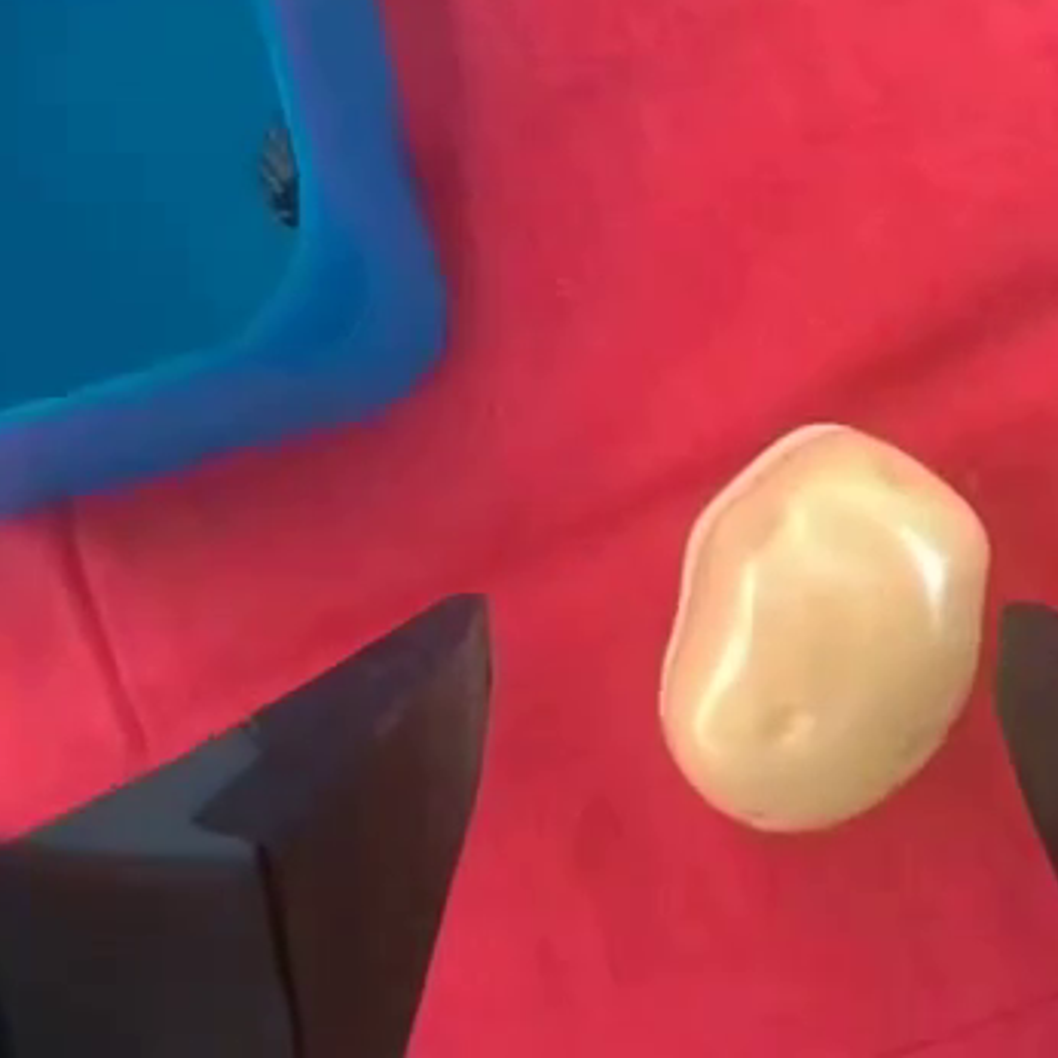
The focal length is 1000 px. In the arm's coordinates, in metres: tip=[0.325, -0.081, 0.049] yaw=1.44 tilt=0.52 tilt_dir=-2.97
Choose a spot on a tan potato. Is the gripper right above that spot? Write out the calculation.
Tan potato: at (833, 573)
Where the gripper would land: (759, 668)
Offset right in the picture ≈ 0.010 m
Offset up in the picture ≈ 0.012 m
Picture right, in the arm's axes = (cos(yaw), sin(yaw)) = (cos(1.44), sin(1.44)) = (0.130, 0.991)
Picture up, in the arm's axes = (-sin(yaw), cos(yaw)) = (-0.991, 0.130)
Move = offset right × picture right + offset up × picture up = 0.010 × (0.130, 0.991) + 0.012 × (-0.991, 0.130) = (-0.011, 0.011) m
Target = tip + move = (0.325, -0.081) + (-0.011, 0.011) = (0.314, -0.070) m
Distance to move = √((-0.011)² + 0.011²) = 0.016 m
Lined up (within 0.02 m)? 0.016 < 0.02, so yes
